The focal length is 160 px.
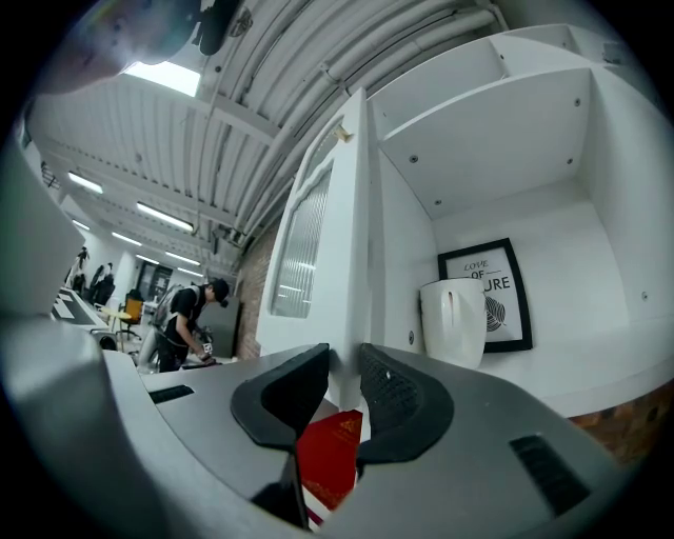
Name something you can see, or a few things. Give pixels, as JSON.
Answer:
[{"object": "small tan fitting", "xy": [339, 135]}, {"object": "cabinet door", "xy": [317, 253]}]

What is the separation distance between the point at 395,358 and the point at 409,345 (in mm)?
83

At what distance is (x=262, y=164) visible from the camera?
114.7cm

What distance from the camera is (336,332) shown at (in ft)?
0.375

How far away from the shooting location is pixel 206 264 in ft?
11.185

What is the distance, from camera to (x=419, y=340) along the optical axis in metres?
0.168

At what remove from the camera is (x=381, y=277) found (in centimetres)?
14.0

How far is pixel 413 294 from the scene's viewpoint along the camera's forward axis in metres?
0.179

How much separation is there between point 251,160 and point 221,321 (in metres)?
1.972

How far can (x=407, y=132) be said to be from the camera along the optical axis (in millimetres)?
181

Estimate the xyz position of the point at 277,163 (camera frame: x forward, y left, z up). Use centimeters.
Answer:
(136.2, 65.9, 105.2)

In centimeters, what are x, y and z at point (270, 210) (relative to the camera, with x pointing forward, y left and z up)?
(171.1, 85.8, 68.7)

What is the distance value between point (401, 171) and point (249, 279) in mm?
2302

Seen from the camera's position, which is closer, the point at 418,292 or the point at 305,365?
the point at 305,365

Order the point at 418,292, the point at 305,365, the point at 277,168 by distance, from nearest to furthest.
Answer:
the point at 305,365, the point at 418,292, the point at 277,168

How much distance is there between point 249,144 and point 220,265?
10.891 ft

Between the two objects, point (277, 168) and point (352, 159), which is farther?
point (277, 168)

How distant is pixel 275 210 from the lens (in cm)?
183.1
